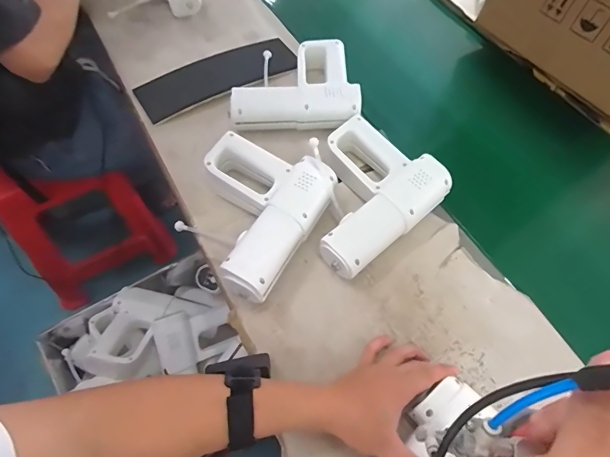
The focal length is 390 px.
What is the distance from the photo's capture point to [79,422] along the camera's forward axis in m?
0.316

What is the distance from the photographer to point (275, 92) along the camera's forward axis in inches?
24.63

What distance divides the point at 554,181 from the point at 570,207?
6.7cm

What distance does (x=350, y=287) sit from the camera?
52.5cm

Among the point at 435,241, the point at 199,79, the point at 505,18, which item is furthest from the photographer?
the point at 505,18

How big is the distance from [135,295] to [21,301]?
0.665 m

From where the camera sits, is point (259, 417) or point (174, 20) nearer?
point (259, 417)

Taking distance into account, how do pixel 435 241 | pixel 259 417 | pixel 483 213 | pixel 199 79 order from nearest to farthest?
pixel 259 417 → pixel 435 241 → pixel 199 79 → pixel 483 213

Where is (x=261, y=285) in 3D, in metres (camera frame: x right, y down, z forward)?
(-0.053, 0.069, 0.478)

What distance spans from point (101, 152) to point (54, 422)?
66.4 cm

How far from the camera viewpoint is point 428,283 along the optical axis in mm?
525

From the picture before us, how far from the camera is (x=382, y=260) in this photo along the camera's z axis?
54.7 cm

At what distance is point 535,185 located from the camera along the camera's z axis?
91.9 cm

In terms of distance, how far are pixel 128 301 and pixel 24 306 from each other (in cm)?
66.1

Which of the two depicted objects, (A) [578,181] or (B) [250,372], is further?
(A) [578,181]

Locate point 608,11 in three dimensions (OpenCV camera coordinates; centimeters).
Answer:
(47.8, -34.3, 62.1)

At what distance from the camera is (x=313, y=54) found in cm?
72.8

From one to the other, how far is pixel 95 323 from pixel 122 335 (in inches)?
3.06

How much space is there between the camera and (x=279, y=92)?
0.629 m

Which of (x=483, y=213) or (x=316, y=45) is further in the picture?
(x=483, y=213)

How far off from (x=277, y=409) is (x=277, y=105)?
1.438ft

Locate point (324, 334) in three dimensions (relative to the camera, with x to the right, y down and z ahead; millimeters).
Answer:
(25, 133, 495)

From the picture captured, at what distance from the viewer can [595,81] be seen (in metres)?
0.680
